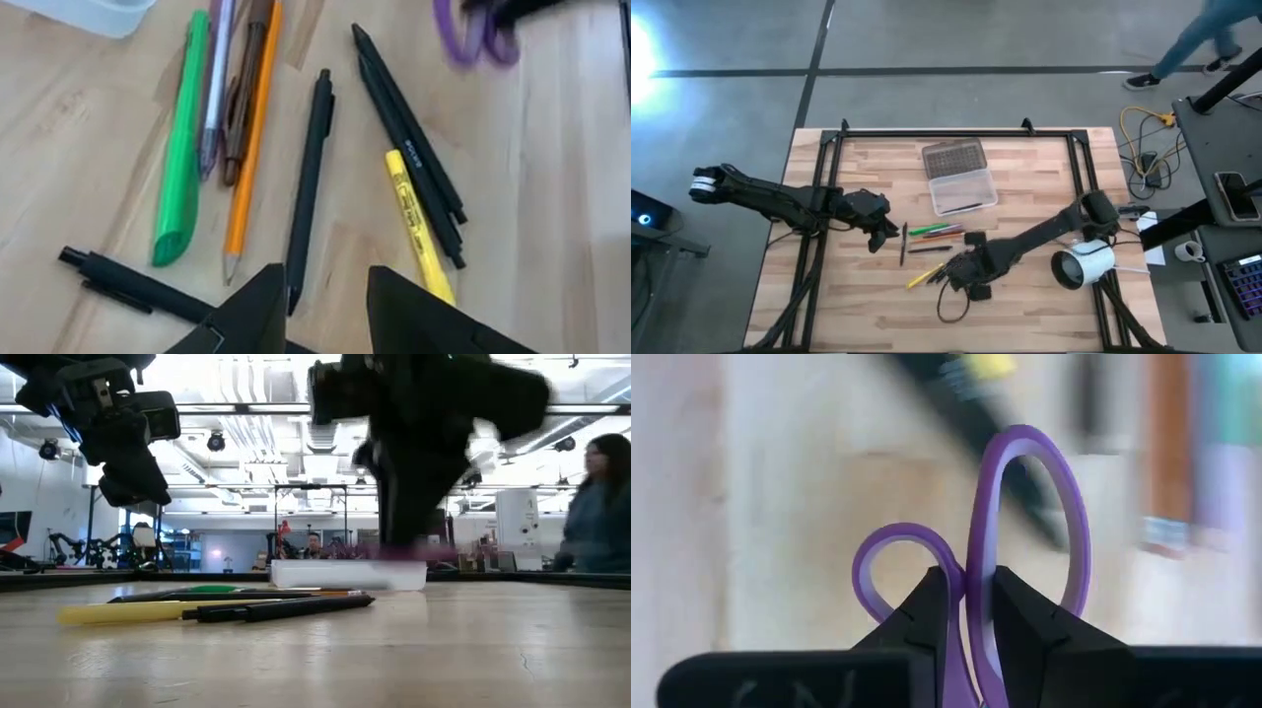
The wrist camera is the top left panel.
How far should the hand move laterally to line up with the black pen at (136, 285)? (in centimeters) No need to be exact. Leave out the unit. Positive means right. -8
Compute the distance along the gripper's forward axis from the finger tips to the pens at (311, 171). (in centimeters) No need to be exact. Leave out the unit. 16
distance from camera to the black pen at (136, 285)? (in centimeters) No need to be exact. Leave out the unit. 21
